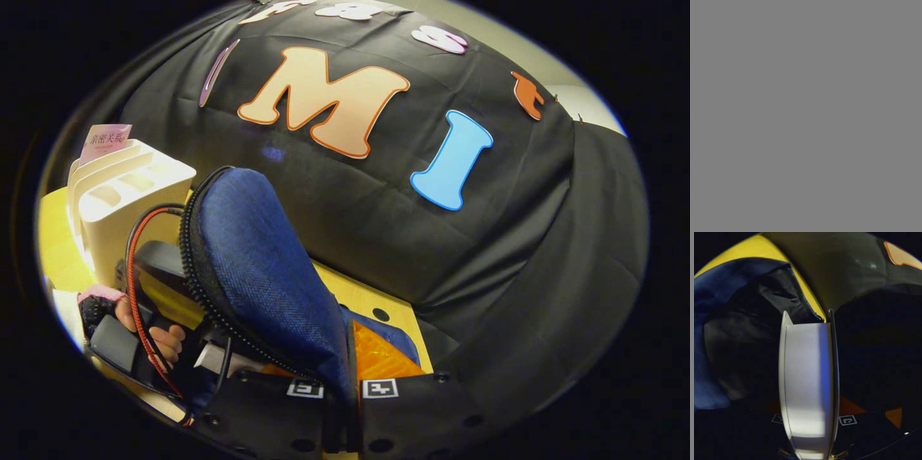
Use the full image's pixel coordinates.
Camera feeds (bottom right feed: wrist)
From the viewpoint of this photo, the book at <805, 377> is 7 centimetres away.
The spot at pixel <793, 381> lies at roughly 7 centimetres from the camera.
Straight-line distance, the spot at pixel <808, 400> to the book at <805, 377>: 2 centimetres.
